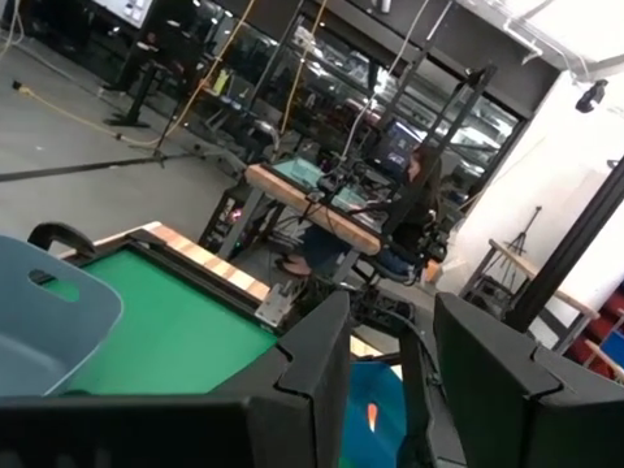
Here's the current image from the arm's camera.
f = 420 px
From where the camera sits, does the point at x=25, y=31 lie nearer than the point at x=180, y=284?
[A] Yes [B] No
[B]

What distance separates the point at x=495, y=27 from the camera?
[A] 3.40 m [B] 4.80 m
[B]

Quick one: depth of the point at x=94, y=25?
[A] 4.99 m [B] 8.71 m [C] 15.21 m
[A]

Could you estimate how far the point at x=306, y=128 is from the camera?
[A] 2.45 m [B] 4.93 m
[B]

